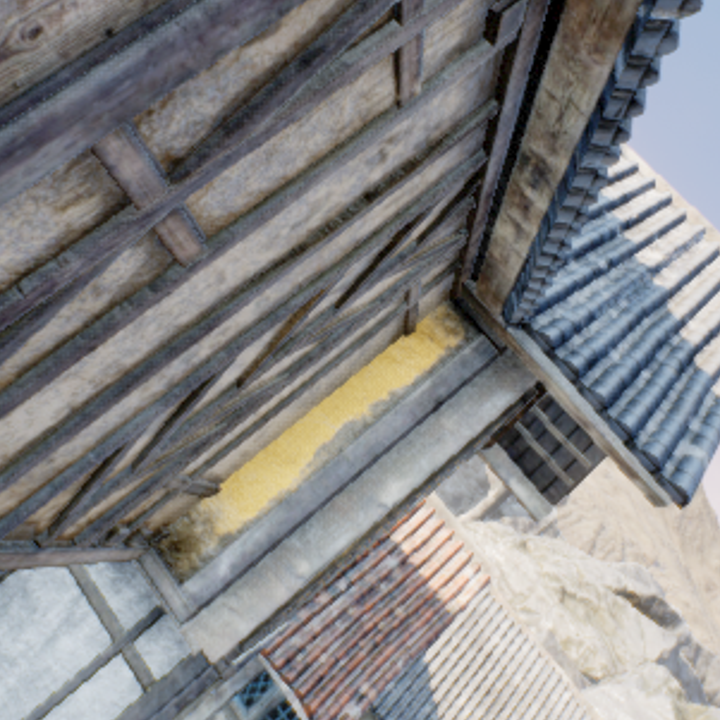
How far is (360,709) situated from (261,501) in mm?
5841

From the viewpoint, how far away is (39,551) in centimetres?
377

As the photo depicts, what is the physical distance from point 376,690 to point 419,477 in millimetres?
5999

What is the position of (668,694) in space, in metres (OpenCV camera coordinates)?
(14.49, 15.32, 38.02)

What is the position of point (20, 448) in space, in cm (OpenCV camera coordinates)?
(-119, 29, 279)

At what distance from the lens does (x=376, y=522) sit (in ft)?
19.3

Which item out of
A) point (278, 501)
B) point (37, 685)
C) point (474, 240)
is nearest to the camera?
point (474, 240)

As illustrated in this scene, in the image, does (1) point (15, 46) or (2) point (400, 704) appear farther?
(2) point (400, 704)

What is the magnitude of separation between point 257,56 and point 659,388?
4659mm

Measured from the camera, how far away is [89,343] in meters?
2.39

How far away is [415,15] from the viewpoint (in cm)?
207

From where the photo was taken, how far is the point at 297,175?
2465mm

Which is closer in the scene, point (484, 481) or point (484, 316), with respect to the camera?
point (484, 316)

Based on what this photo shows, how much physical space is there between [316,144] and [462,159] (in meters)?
1.25

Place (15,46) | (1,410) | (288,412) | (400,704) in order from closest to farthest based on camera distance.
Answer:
(15,46) < (1,410) < (288,412) < (400,704)

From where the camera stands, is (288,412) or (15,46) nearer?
(15,46)

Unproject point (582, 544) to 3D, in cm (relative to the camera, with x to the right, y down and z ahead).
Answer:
(2201, 1756, 7811)

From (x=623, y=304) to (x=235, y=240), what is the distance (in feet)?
15.2

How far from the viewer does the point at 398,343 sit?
5774 millimetres

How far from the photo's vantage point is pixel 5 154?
148 cm

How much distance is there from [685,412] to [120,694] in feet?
14.9

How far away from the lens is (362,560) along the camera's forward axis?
11.7 m

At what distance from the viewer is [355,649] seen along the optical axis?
35.6 feet
